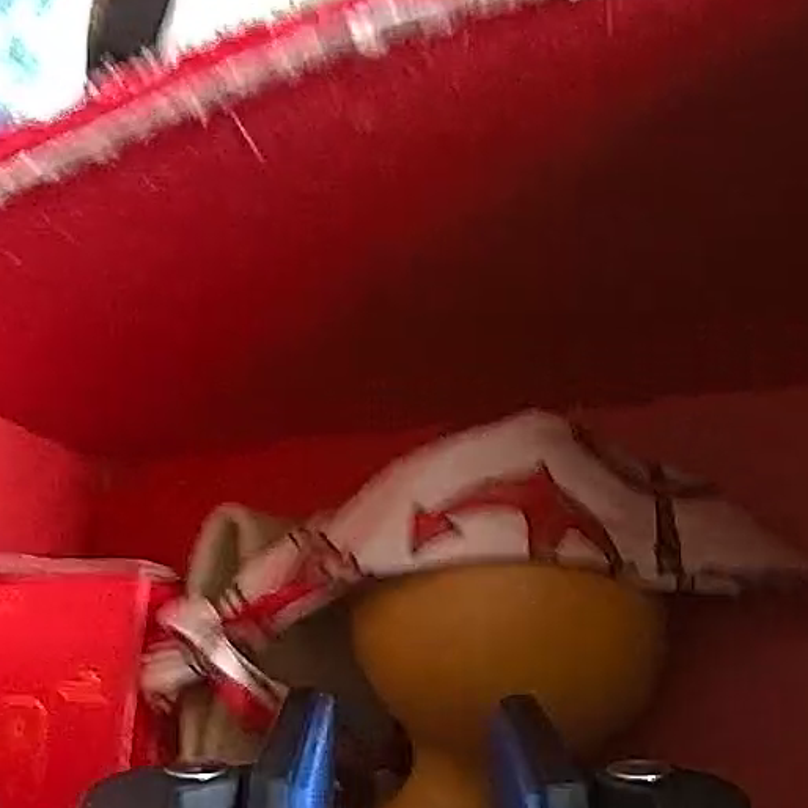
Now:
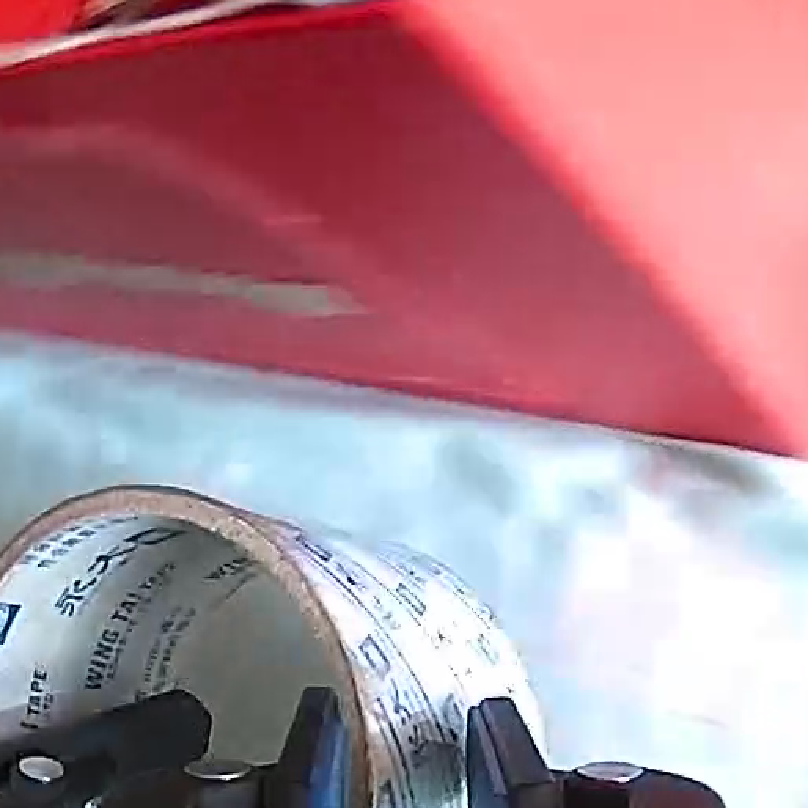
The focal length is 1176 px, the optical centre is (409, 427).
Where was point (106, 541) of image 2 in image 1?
out of view
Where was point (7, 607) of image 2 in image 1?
out of view
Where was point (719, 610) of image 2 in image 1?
out of view
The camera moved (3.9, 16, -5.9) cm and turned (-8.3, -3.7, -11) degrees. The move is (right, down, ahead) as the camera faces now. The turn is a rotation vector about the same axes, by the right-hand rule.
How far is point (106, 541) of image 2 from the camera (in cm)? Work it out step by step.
In image 1: out of view, so can't triangulate
Estimated depth ≈ 16.3 cm
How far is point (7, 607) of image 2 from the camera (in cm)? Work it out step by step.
In image 1: out of view, so can't triangulate
Estimated depth ≈ 16.1 cm
